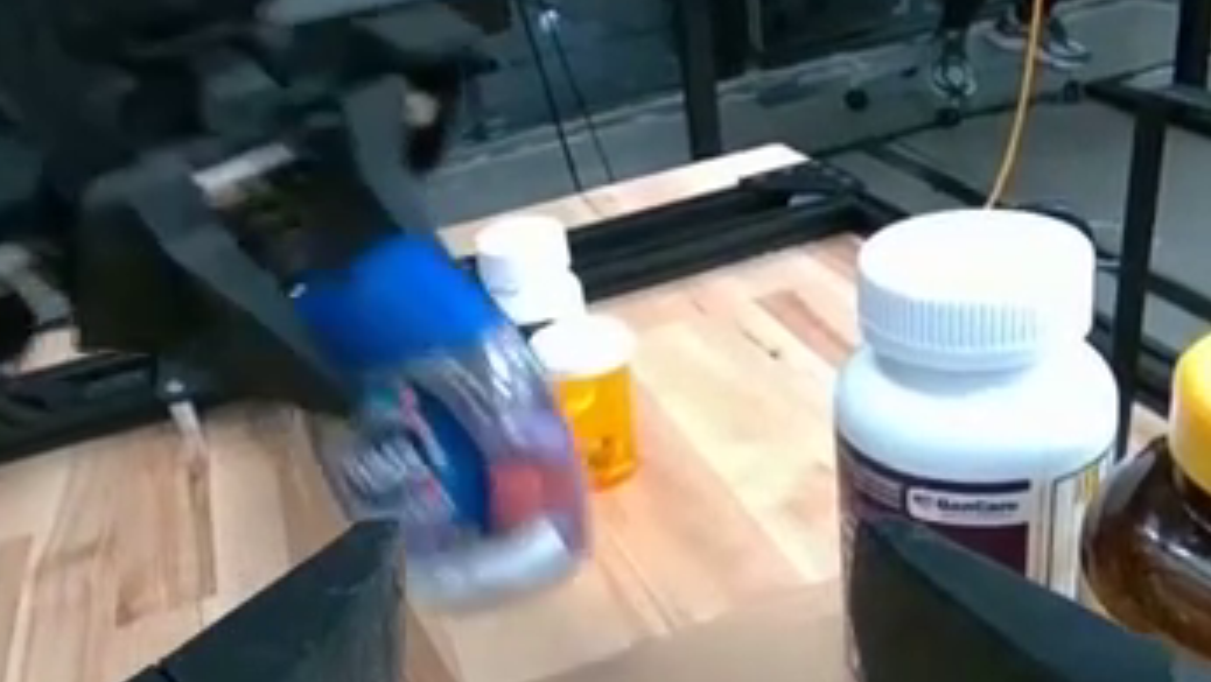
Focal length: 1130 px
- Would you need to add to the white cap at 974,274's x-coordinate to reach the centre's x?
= no
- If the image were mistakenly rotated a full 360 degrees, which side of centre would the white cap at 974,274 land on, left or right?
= right
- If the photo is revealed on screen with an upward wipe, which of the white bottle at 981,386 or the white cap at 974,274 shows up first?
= the white bottle
